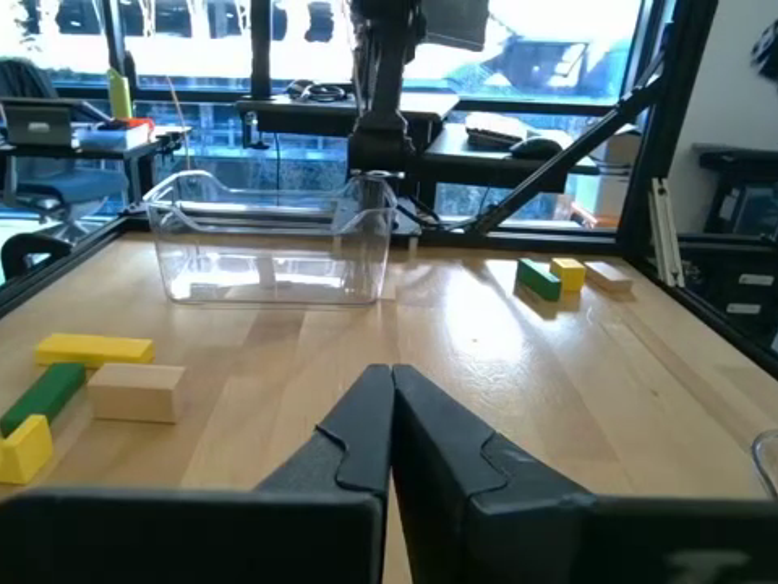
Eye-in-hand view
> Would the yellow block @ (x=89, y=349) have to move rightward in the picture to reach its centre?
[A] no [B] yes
[B] yes
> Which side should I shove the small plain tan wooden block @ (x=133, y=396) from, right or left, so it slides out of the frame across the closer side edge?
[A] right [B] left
[A] right
